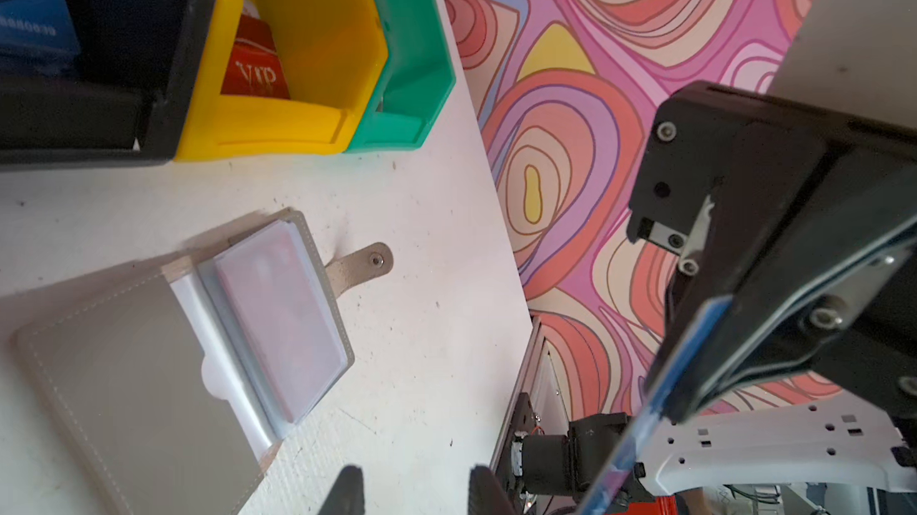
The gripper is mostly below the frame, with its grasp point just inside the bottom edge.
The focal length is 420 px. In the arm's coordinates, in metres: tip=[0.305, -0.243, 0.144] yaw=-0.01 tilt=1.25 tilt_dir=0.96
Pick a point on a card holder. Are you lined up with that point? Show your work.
Card holder: pixel (124, 405)
Spot straight below the gripper: (130, 486)
Gap right in the picture ≈ -0.007 m
Gap up in the picture ≈ 0.025 m
Picture right, in the arm's axes = (cos(yaw), sin(yaw)) = (cos(-0.01), sin(-0.01)) = (1.000, -0.010)
Picture up, in the arm's axes = (-sin(yaw), cos(yaw)) = (0.010, 1.000)
Move = gap right × picture right + gap up × picture up = -0.007 × (1.000, -0.010) + 0.025 × (0.010, 1.000) = (-0.007, 0.025) m
Goal = tip + move = (0.305, -0.243) + (-0.007, 0.025) = (0.298, -0.218) m
Length of the move = √((-0.007)² + 0.025²) = 0.026 m
Lined up (within 0.02 m)? 0.026 ≥ 0.02, so no
